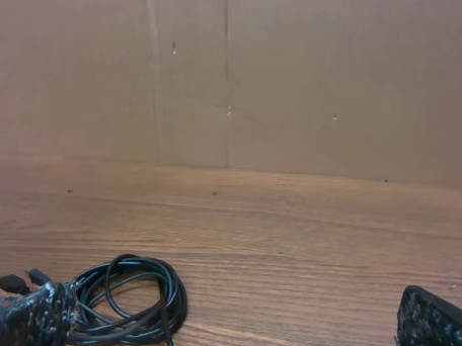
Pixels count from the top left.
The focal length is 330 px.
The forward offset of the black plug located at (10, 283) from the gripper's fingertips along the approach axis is 20.6 centimetres.
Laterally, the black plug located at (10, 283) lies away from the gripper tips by 25.5 centimetres left.
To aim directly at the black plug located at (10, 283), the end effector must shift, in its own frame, down.
